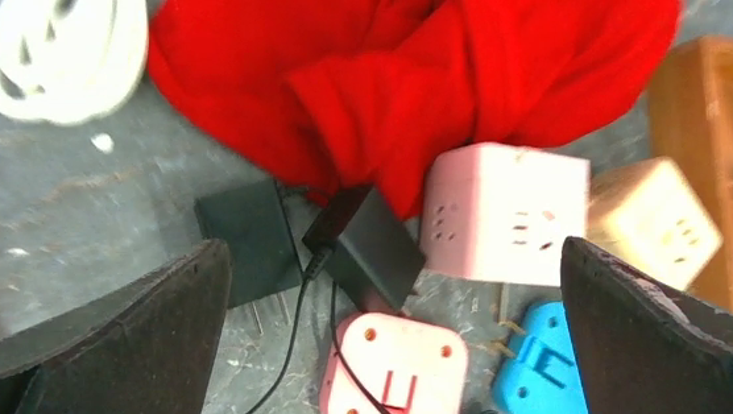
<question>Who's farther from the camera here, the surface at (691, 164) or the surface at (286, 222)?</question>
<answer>The surface at (691, 164)</answer>
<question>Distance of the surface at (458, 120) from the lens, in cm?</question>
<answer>Around 26.7 cm</answer>
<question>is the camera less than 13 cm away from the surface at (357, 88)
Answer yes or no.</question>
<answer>No</answer>
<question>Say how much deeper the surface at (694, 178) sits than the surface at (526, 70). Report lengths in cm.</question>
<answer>Around 5.5 cm</answer>
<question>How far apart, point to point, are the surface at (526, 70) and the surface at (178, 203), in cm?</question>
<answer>Around 17.3 cm</answer>
